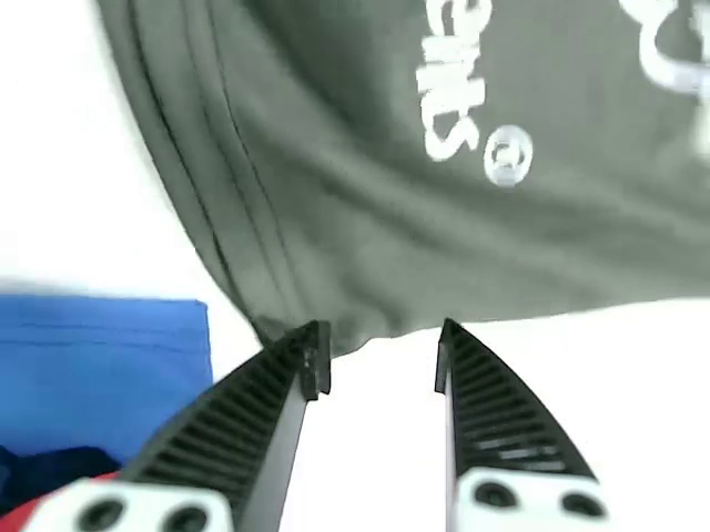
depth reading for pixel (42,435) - 18.0 cm
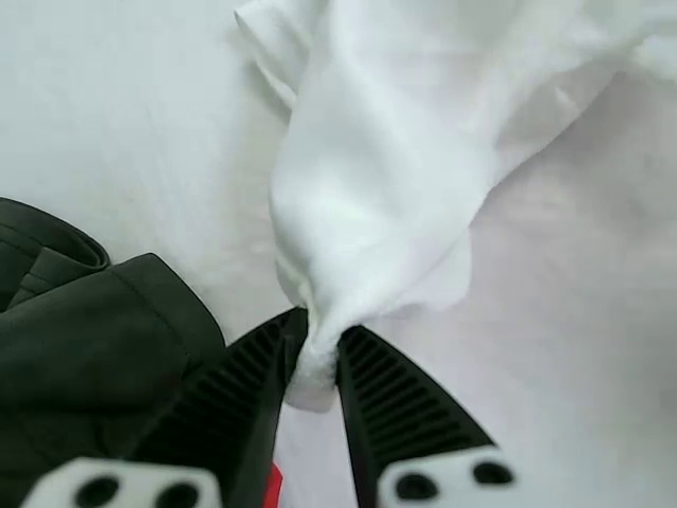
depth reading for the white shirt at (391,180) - 14.3 cm
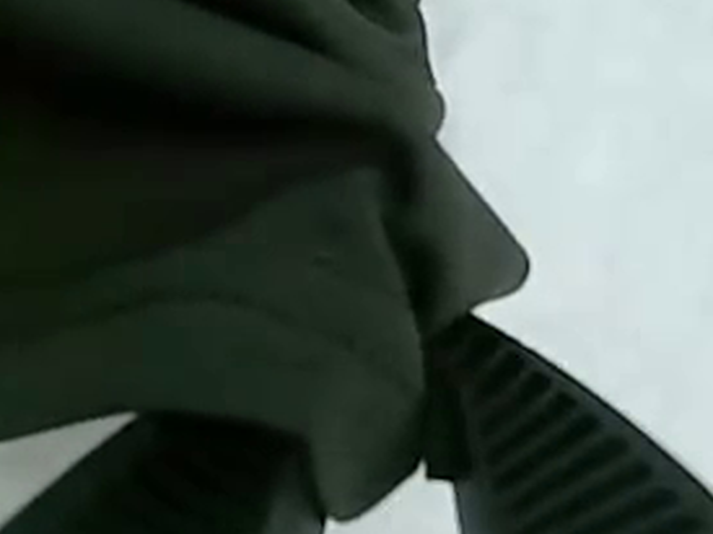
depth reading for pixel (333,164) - 12.9 cm
